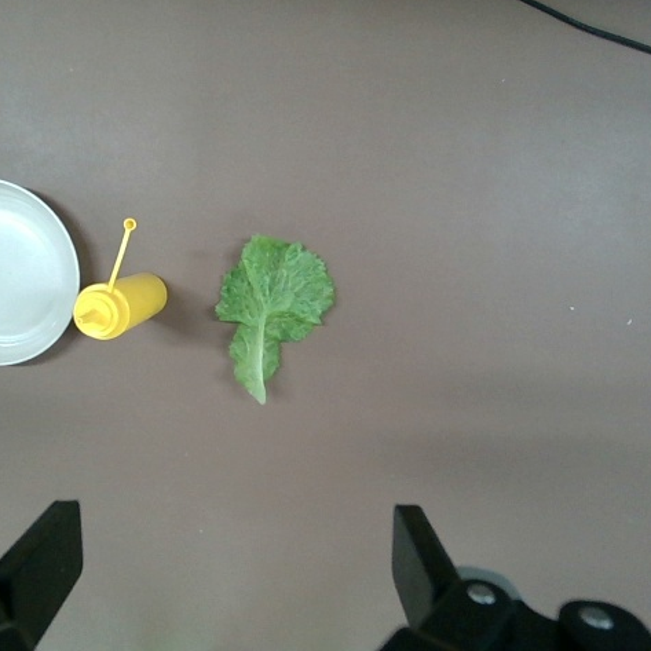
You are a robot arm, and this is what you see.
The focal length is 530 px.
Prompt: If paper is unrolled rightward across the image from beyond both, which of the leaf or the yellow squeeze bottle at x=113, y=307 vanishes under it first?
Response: the yellow squeeze bottle

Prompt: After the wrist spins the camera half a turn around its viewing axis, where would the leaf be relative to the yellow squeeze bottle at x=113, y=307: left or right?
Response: left

